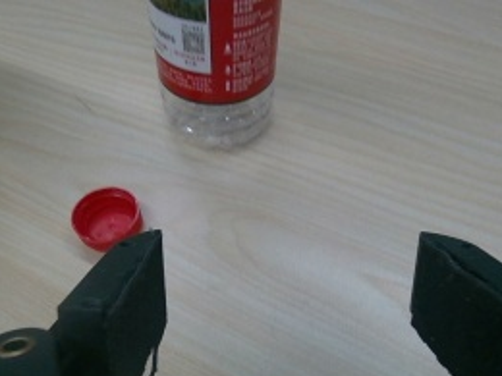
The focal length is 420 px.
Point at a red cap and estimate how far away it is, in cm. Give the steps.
Location: (107, 216)
Endpoints: (78, 233), (136, 200)
Apparent span = √((136 − 78)² + (233 − 200)²) = 67 px
Real span ≈ 3.2 cm
Depth = focal length × real span ÷ apparent span = 420 × 3.2 ÷ 67 = 20.1 cm
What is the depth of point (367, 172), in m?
0.23
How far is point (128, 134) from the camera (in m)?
0.25
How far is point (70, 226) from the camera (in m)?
0.21
